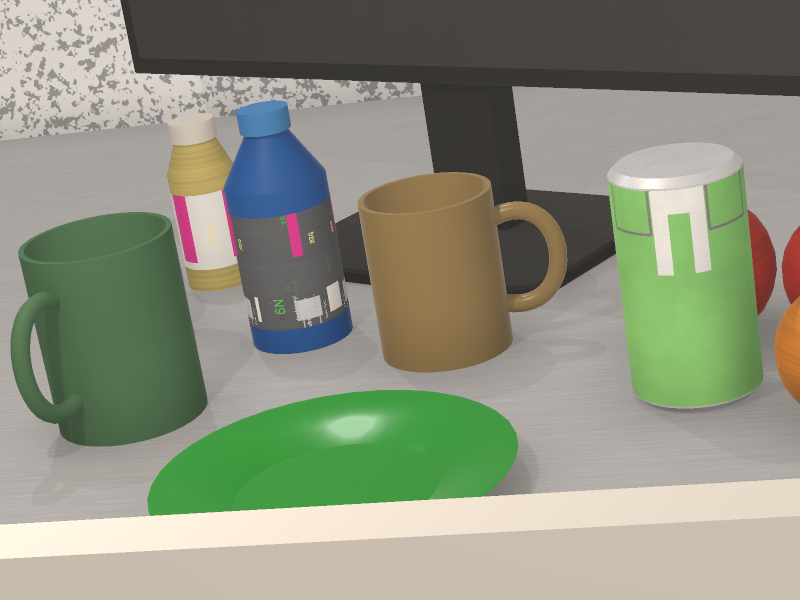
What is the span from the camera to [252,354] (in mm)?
1092

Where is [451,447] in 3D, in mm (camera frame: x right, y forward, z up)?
(25, 904, -72)

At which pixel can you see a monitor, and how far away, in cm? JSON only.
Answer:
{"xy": [480, 77], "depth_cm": 116.2}

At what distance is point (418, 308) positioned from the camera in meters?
1.010

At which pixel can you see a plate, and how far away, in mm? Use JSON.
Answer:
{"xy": [341, 455], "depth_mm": 926}

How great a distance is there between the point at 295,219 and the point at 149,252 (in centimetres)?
11.3

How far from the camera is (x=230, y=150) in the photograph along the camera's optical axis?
1556 mm

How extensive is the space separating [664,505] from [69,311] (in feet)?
1.867

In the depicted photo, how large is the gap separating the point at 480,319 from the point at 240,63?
363mm

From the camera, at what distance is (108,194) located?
4.867ft

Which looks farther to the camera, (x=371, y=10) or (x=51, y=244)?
(x=371, y=10)

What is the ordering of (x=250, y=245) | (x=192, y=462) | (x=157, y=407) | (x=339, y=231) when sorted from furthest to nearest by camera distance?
(x=339, y=231)
(x=250, y=245)
(x=157, y=407)
(x=192, y=462)

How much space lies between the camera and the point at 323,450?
3.068 ft

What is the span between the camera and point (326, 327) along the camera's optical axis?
3.551ft

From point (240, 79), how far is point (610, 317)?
2.261 ft

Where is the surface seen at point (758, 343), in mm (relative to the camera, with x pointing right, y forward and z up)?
(179, 924, -22)

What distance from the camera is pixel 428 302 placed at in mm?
1007

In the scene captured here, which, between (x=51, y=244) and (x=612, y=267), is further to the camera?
(x=612, y=267)

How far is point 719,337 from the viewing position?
0.902 metres
